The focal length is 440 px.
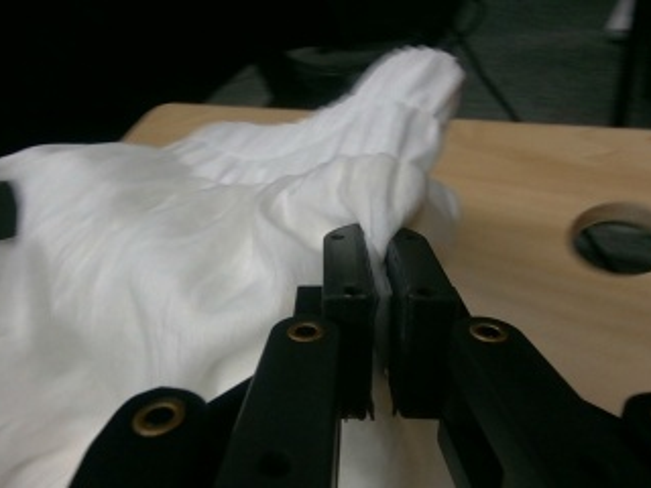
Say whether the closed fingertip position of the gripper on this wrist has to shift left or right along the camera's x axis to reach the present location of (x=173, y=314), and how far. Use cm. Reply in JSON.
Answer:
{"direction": "left", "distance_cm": 5.1}

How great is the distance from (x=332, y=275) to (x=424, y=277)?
0.017 m

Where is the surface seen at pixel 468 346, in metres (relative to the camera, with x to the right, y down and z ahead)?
(0.022, 0.016, 0.069)

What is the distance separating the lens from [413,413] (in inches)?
3.17

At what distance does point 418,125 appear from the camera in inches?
4.57

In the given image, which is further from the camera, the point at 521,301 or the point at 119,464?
the point at 521,301

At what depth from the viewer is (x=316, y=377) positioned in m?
0.061

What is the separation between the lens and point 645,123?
981mm

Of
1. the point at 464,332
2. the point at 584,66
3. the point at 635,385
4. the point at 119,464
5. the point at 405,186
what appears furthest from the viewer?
the point at 584,66

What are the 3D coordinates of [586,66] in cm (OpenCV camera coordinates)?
(70.1, -47.8, 117.5)

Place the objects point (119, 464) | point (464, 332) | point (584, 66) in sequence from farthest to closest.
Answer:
point (584, 66) → point (464, 332) → point (119, 464)

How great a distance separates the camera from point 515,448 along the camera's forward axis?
0.052m

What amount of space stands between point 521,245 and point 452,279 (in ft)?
0.149

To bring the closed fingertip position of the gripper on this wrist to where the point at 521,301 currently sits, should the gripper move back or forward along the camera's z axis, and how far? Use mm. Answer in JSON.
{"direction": "forward", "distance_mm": 128}

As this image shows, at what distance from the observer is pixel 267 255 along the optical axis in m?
0.116

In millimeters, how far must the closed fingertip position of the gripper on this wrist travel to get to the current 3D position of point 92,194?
117

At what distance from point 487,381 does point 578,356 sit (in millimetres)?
185

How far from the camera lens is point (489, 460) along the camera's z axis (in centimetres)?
6.8

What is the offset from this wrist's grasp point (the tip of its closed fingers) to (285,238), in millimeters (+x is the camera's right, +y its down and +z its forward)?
(-19, -8, 0)

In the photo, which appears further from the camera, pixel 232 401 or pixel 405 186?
pixel 405 186

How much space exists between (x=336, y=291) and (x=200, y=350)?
0.054 meters

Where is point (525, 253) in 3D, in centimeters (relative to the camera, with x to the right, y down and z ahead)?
(11.7, 0.5, 25.7)

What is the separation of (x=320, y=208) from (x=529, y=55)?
56.57 inches

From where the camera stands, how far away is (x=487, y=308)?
24.6 cm

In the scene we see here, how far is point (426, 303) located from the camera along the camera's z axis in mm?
76
